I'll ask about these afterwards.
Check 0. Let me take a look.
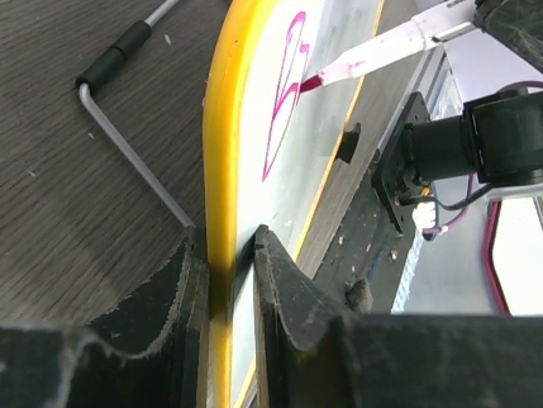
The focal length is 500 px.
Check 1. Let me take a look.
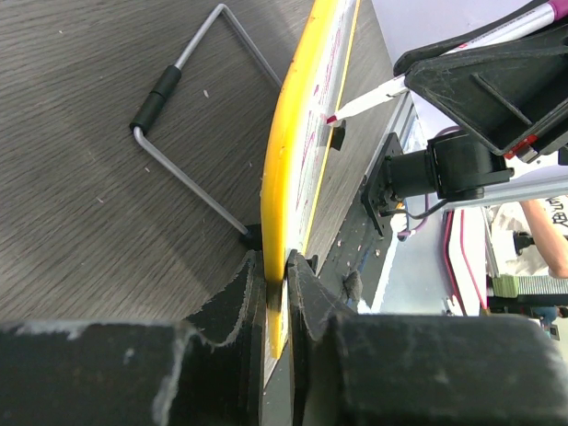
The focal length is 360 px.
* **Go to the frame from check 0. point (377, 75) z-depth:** 52cm.
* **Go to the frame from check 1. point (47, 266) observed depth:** 16cm.
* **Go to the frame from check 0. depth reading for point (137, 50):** 24cm.
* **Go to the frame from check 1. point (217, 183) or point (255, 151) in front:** Point (217, 183).
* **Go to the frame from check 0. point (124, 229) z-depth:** 22cm.
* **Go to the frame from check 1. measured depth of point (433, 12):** 63cm.
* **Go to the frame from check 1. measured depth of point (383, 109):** 58cm.
